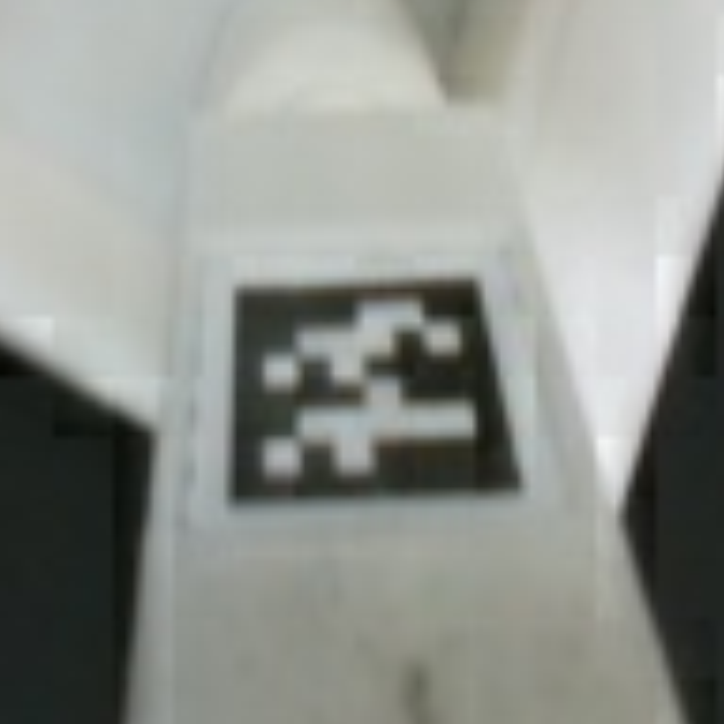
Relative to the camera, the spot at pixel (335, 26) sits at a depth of 5 inches.
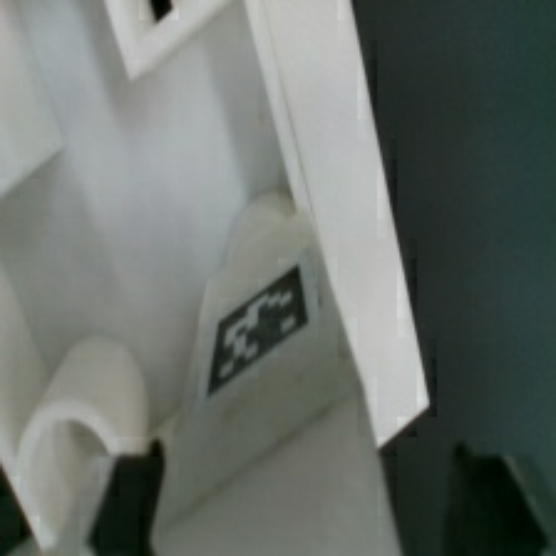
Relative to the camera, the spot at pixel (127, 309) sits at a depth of 6 inches.
